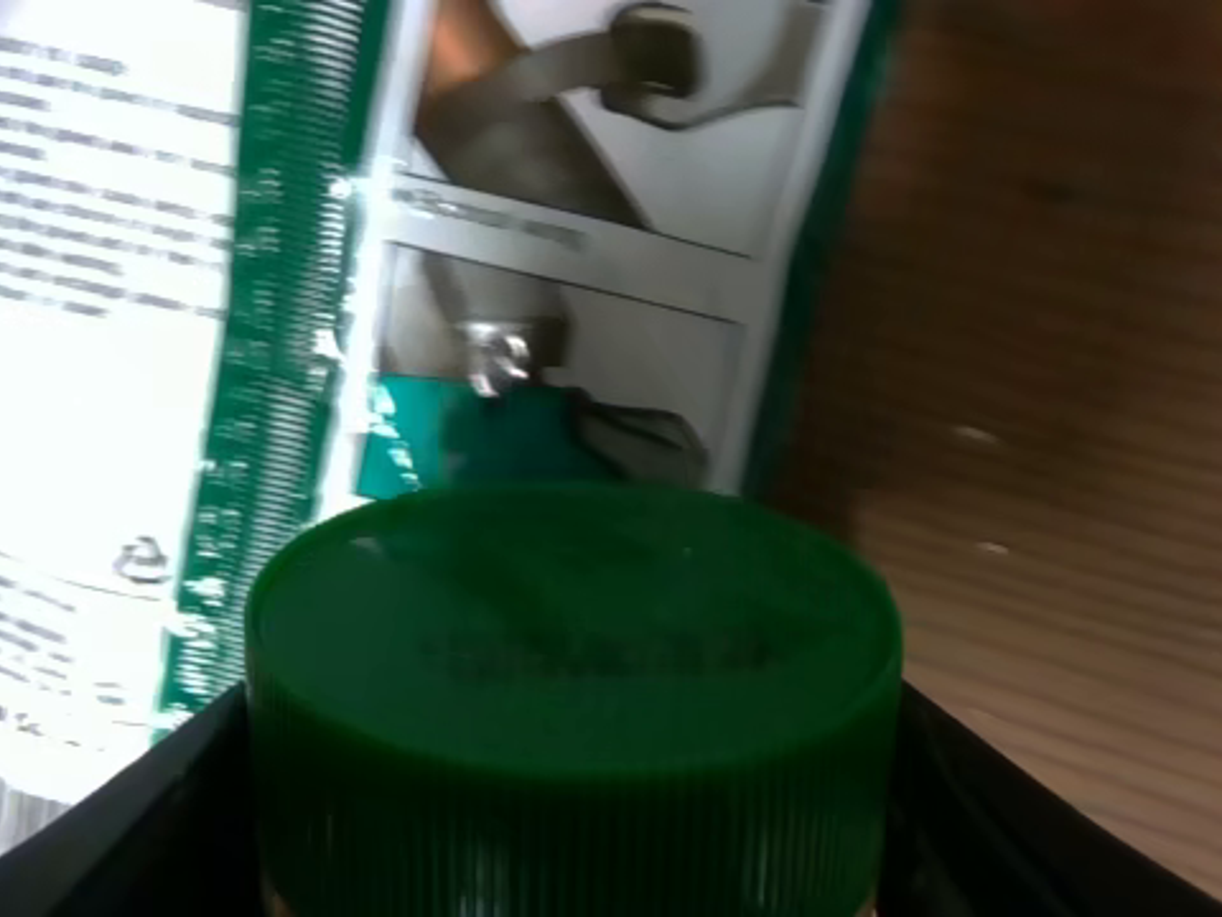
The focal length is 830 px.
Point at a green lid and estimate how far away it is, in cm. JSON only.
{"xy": [574, 666], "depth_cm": 7.4}
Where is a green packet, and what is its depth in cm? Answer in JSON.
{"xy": [383, 250], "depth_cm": 11.6}
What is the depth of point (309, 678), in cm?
7.0
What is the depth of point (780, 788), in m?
0.065
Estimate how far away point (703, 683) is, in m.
0.072
